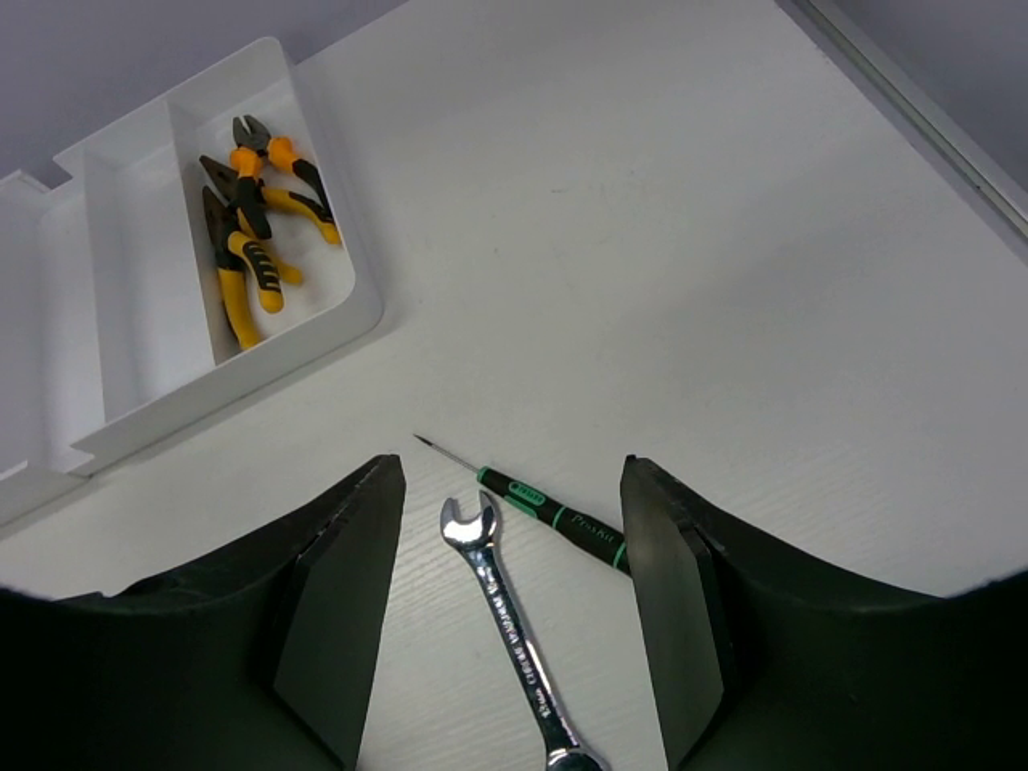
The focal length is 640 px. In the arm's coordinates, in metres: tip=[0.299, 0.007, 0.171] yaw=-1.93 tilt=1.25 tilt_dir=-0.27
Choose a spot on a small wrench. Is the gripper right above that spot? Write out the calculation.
Small wrench: pixel (514, 619)
Going straight down, the gripper lands at: (611, 554)
Offset right in the picture ≈ -0.049 m
Offset up in the picture ≈ -0.027 m
Picture right, in the arm's axes = (cos(yaw), sin(yaw)) = (cos(-1.93), sin(-1.93)) = (-0.352, -0.936)
Picture up, in the arm's axes = (-sin(yaw), cos(yaw)) = (0.936, -0.352)
Move = offset right × picture right + offset up × picture up = -0.049 × (-0.352, -0.936) + (-0.027) × (0.936, -0.352) = (-0.008, 0.055) m
Target = tip + move = (0.299, 0.007) + (-0.008, 0.055) = (0.291, 0.062) m
Length of the move = √((-0.008)² + 0.055²) = 0.056 m
Lined up (within 0.02 m)? 0.056 ≥ 0.02, so no
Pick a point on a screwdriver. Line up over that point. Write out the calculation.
Screwdriver: pixel (554, 513)
Going straight down, the gripper lands at: (611, 554)
Offset right in the picture ≈ -0.026 m
Offset up in the picture ≈ 0.021 m
Picture right, in the arm's axes = (cos(yaw), sin(yaw)) = (cos(-1.93), sin(-1.93)) = (-0.352, -0.936)
Picture up, in the arm's axes = (-sin(yaw), cos(yaw)) = (0.936, -0.352)
Move = offset right × picture right + offset up × picture up = -0.026 × (-0.352, -0.936) + 0.021 × (0.936, -0.352) = (0.029, 0.017) m
Target = tip + move = (0.299, 0.007) + (0.029, 0.017) = (0.328, 0.024) m
Length of the move = √(0.029² + 0.017²) = 0.034 m
Lined up already (within 0.02 m)? 0.034 ≥ 0.02, so no
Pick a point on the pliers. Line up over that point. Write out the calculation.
Pliers: pixel (251, 225)
Going straight down, the gripper lands at: (611, 554)
Offset right in the picture ≈ -0.218 m
Offset up in the picture ≈ 0.215 m
Picture right, in the arm's axes = (cos(yaw), sin(yaw)) = (cos(-1.93), sin(-1.93)) = (-0.352, -0.936)
Picture up, in the arm's axes = (-sin(yaw), cos(yaw)) = (0.936, -0.352)
Move = offset right × picture right + offset up × picture up = -0.218 × (-0.352, -0.936) + 0.215 × (0.936, -0.352) = (0.278, 0.128) m
Target = tip + move = (0.299, 0.007) + (0.278, 0.128) = (0.577, 0.135) m
Length of the move = √(0.278² + 0.128²) = 0.306 m
Lined up already (within 0.02 m)? 0.306 ≥ 0.02, so no
